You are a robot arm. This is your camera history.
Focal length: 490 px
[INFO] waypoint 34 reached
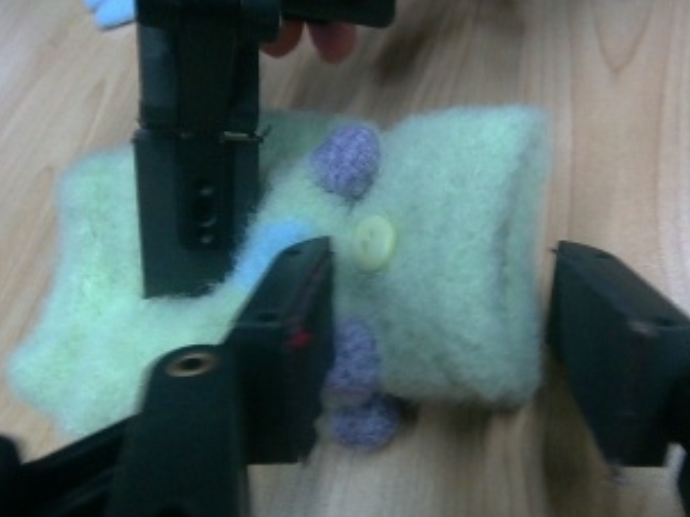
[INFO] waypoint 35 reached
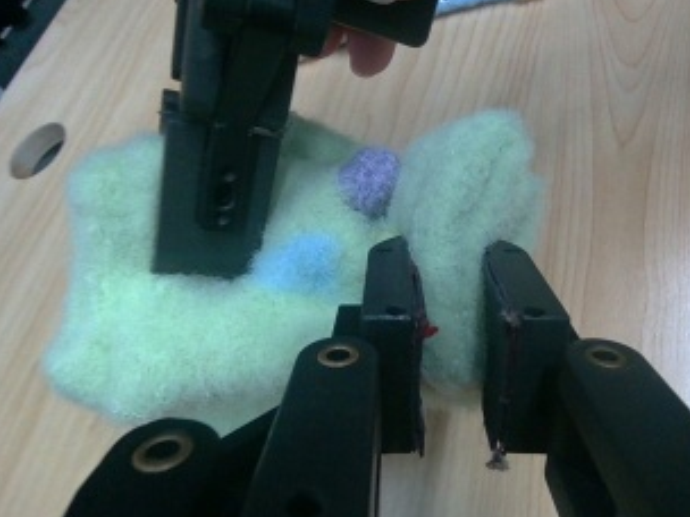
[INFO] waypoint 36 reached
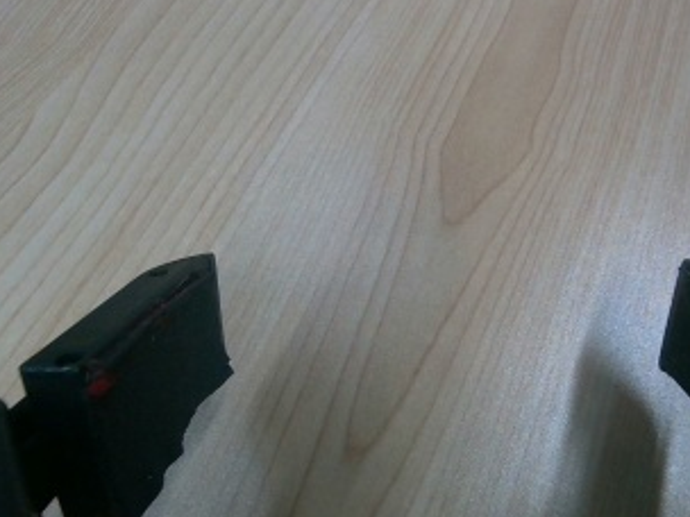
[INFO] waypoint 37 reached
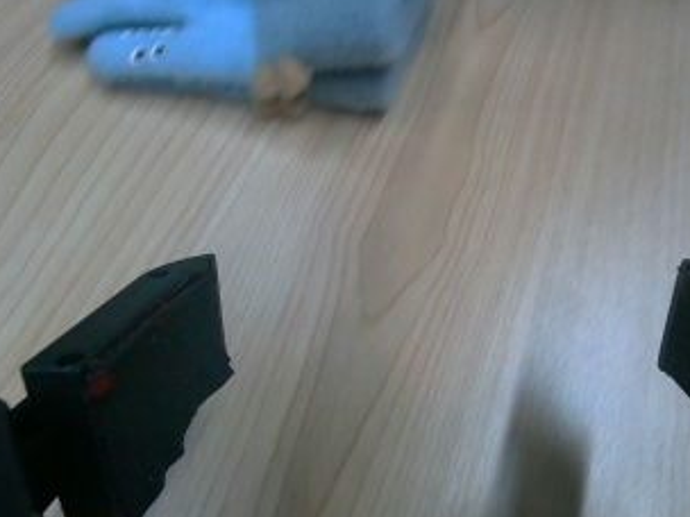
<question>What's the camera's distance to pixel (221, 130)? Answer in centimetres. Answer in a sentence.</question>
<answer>The camera sees pixel (221, 130) at a depth of 16.8 centimeters.</answer>
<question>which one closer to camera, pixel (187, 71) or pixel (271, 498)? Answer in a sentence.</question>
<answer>Looking at pixel (187, 71) and pixel (271, 498), what sits nearer the lens is pixel (271, 498).</answer>
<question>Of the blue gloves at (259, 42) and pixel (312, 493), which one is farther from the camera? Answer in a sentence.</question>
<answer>Comparing how far pixel (312, 493) and the blue gloves at (259, 42) are from the camera, the farther is the blue gloves at (259, 42).</answer>
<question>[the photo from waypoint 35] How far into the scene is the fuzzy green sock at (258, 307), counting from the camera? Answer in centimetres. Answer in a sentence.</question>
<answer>From the lens, the fuzzy green sock at (258, 307) is about 10.0 centimeters away.</answer>
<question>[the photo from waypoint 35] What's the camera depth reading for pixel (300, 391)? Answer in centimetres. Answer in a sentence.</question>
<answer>Along the camera's viewing axis, pixel (300, 391) is 6.1 centimeters out.</answer>
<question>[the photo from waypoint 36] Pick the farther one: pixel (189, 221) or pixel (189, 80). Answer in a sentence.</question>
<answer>Of pixel (189, 221) and pixel (189, 80), the one with the larger depth is pixel (189, 80).</answer>
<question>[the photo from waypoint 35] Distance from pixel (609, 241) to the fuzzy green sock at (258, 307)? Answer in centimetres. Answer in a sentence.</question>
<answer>The Euclidean distance from the fuzzy green sock at (258, 307) to pixel (609, 241) measures 15.5 centimeters.</answer>
